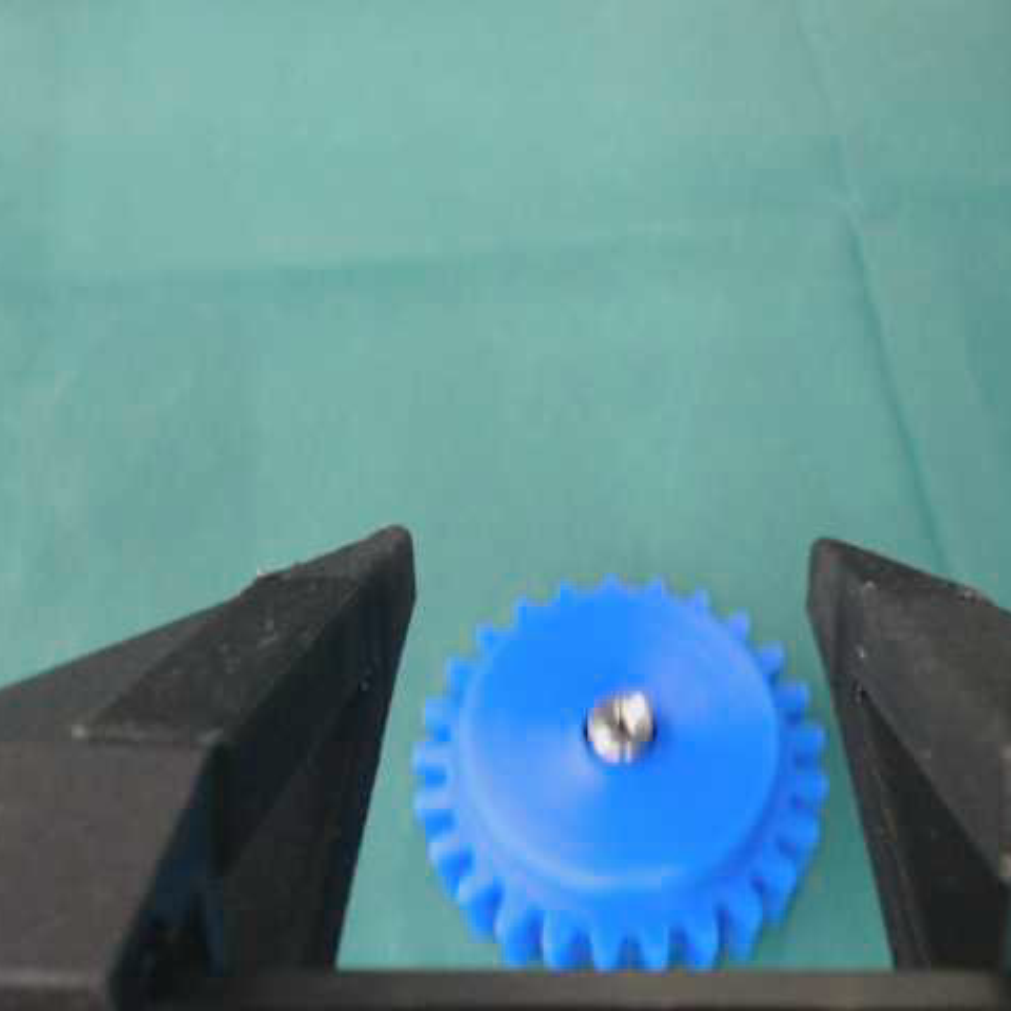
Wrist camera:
Hey, how wide's the shaft (cm)?
Answer: 1.3 centimetres.
